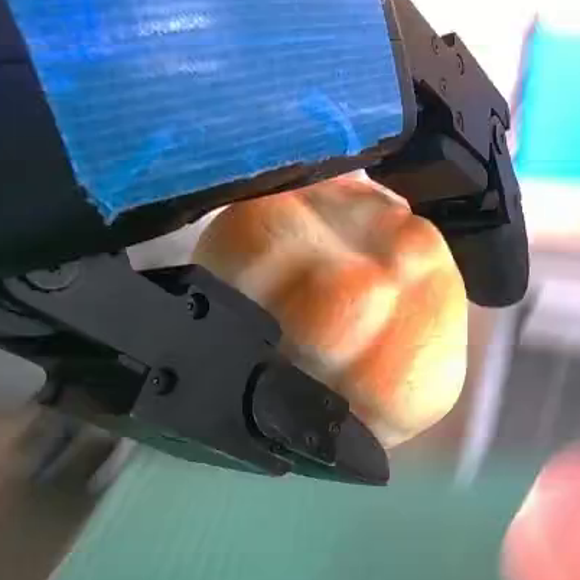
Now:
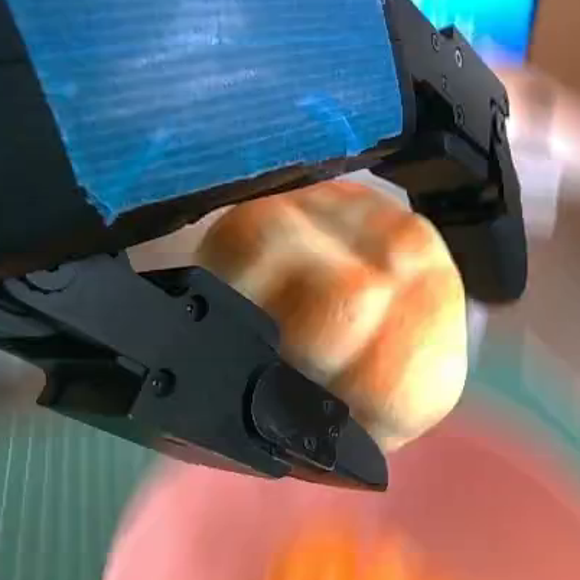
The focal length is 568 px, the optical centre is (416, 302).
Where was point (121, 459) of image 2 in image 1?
[419, 513]
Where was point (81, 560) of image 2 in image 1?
[400, 577]
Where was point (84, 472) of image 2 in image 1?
[394, 516]
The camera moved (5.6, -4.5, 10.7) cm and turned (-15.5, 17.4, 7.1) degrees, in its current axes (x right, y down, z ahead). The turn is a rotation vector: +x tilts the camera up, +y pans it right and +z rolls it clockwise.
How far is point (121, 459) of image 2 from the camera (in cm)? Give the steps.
Match in image 1: (419, 513)
Lens distortion: small
With the camera's turn undone = (419, 513) rotated by (15.5, -17.4, -7.1) degrees = (263, 363)
Parallax in x = 263 - 121 = 142 px
Pixels from centre = 263 - 416 = -153 px
Depth = (focal length * move right - pixels from centre * move ahead) / parallax = (568 * 5.6 - (-153) * 10.7) / 142 = (3180.8 - (-1637.1)) / 142 = 4817.9 / 142 = 33.9 cm
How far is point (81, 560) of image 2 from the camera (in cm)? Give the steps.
Match in image 1: (400, 577)
Lens distortion: small
With the camera's turn undone = (400, 577) rotated by (15.5, -17.4, -7.1) degrees = (254, 423)
Parallax in x = 254 - 81 = 173 px
Pixels from centre = 254 - 416 = -162 px
Depth = (focal length * move right - pixels from centre * move ahead) / parallax = (568 * 5.6 - (-162) * 10.7) / 173 = (3180.8 - (-1733.4)) / 173 = 4914.2 / 173 = 28.4 cm
